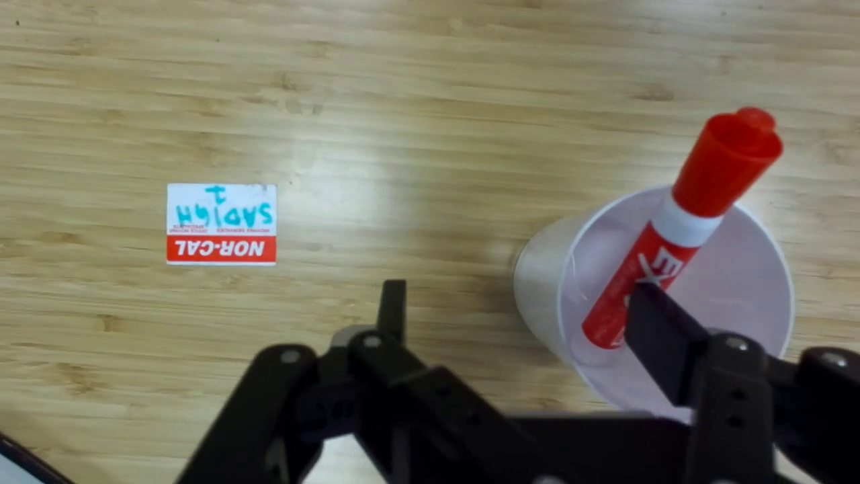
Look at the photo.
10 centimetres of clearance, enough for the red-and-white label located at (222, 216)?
Yes.

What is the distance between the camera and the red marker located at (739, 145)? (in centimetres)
Approx. 11.2 centimetres.

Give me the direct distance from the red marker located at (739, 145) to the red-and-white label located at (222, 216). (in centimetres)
Approx. 20.7 centimetres.

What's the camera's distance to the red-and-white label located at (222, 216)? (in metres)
Approx. 0.232 metres.

